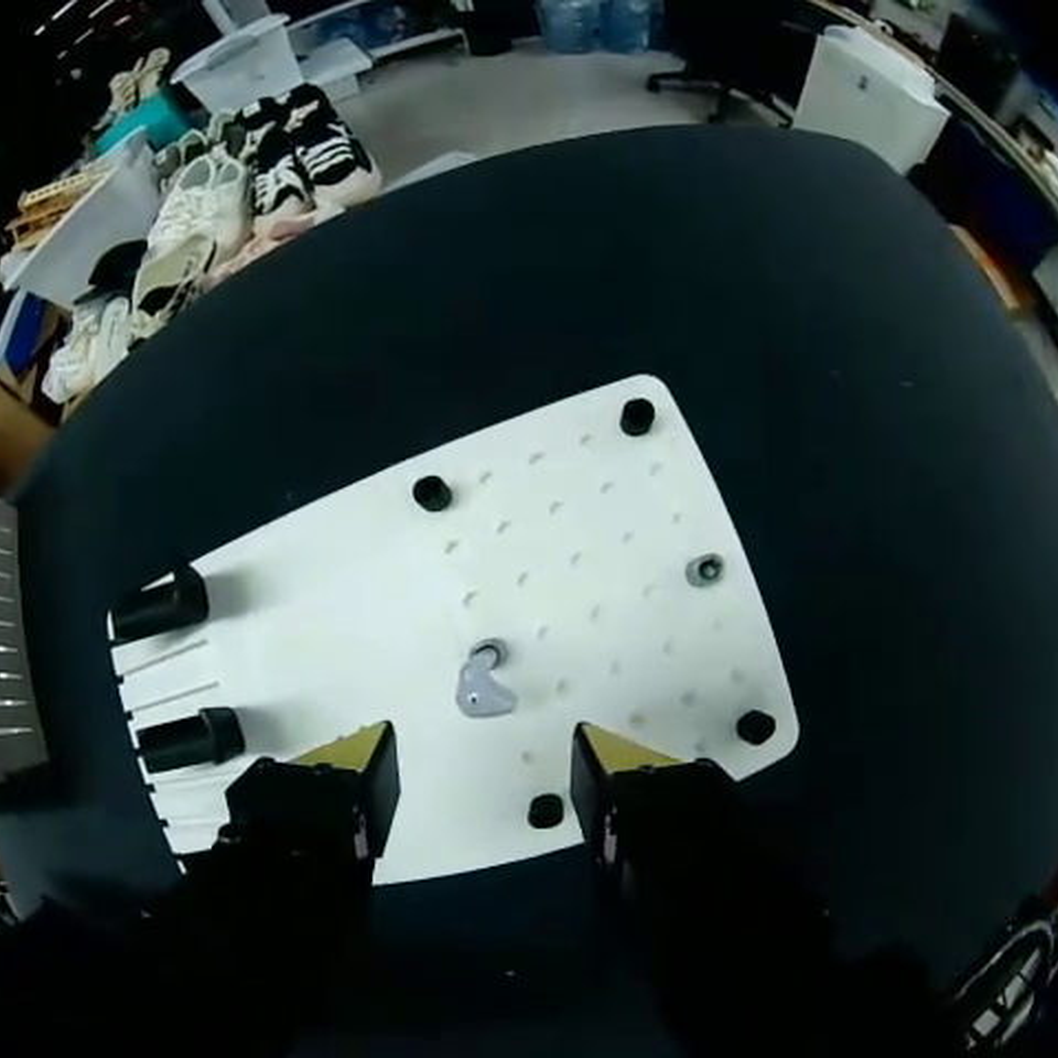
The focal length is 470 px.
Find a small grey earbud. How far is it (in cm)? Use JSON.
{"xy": [481, 691], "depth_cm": 12.8}
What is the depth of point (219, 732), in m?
0.145
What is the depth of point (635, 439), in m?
0.164
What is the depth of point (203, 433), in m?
0.208
